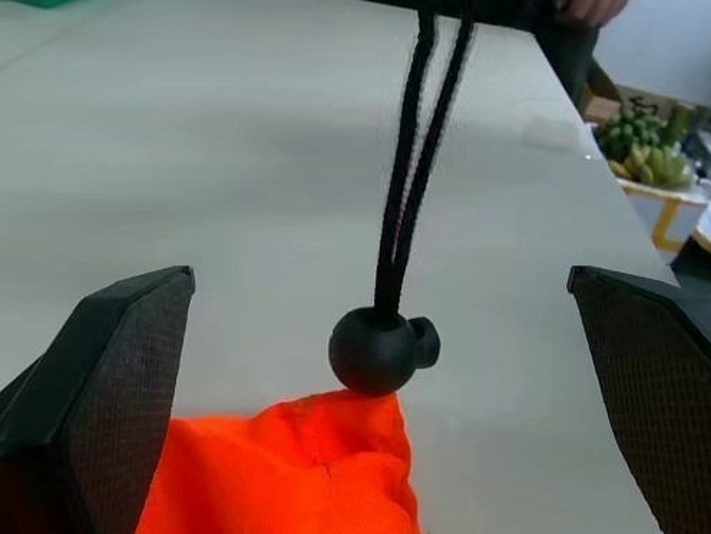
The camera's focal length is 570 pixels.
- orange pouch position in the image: (283, 494)
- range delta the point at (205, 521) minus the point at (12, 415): 1.8 inches
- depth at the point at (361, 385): 4.2 inches
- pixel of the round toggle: (376, 350)
